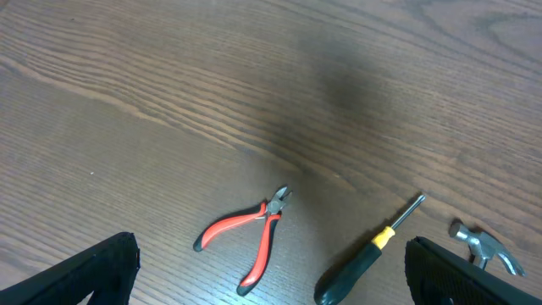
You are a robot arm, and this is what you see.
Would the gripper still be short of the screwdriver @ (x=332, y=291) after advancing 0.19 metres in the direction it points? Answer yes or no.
No.
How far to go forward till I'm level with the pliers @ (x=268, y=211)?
6.0 inches.
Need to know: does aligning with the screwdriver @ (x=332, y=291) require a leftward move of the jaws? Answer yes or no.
No.
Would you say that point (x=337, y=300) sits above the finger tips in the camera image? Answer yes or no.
No.
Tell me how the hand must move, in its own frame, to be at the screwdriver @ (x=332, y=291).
Right 2.2 inches, down 6.0 inches, forward 3.9 inches.
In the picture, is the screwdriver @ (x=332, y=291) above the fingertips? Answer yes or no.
No.
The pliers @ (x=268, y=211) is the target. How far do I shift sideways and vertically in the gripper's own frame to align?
Left 0.2 inches, down 4.1 inches.
